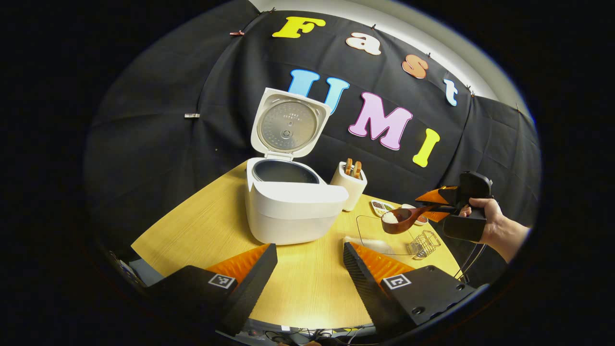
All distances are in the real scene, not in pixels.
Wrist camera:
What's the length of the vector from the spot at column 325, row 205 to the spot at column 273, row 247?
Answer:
18.7 cm
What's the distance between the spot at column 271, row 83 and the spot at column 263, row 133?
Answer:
49.1 cm
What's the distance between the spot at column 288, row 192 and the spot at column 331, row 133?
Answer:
62.3 cm
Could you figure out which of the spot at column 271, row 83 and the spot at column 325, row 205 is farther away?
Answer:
the spot at column 271, row 83
